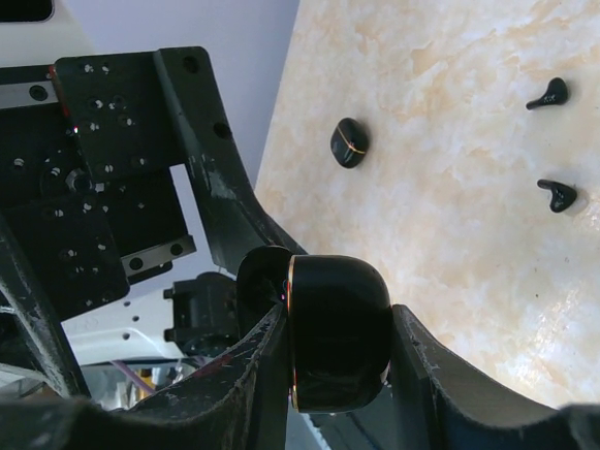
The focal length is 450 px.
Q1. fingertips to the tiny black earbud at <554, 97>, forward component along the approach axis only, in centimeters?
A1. 18.1cm

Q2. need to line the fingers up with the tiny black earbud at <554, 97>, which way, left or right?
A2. right

